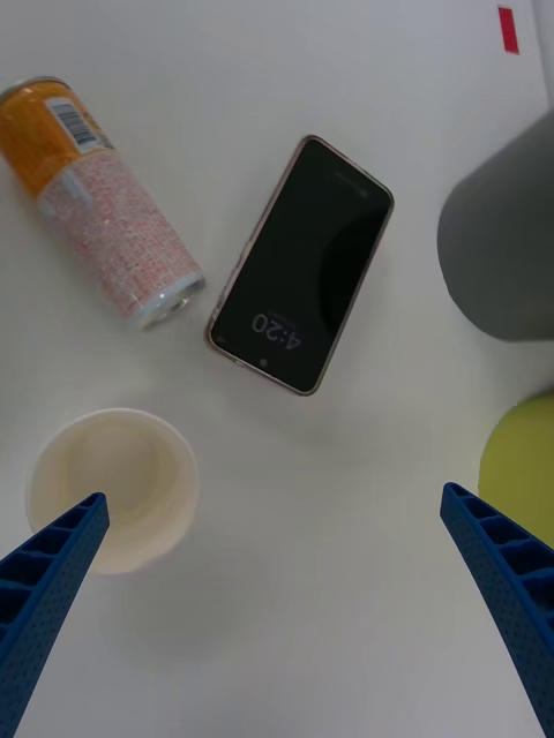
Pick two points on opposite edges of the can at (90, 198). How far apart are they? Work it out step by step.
Real size: about 5.0 cm
Edges: (55, 224), (130, 170)
Size in the image = sqrt((130 - 55)^2 + (224 - 170)^2) = 92 px
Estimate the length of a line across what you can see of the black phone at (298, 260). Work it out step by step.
Real size: about 7.7 cm
Edges: (252, 237), (357, 290)
Size in the image = sqrt((357 - 252)^2 + (290 - 237)^2) = 118 px
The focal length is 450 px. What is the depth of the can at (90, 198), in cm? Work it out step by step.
Depth = focal length * real size / size in the image = 450 * 5.0 / 92 = 24.5 cm
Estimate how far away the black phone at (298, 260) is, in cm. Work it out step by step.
Depth = focal length * real size / size in the image = 450 * 7.7 / 118 = 29.4 cm
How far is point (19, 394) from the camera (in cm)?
25.7
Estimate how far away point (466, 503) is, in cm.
13.2
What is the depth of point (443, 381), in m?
0.365
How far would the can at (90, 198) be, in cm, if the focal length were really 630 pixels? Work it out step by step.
Depth = focal length * real size / size in the image = 630 * 5.0 / 92 = 34.2 cm
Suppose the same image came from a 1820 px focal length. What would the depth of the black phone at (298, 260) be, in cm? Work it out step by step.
Depth = focal length * real size / size in the image = 1820 * 7.7 / 118 = 118.8 cm
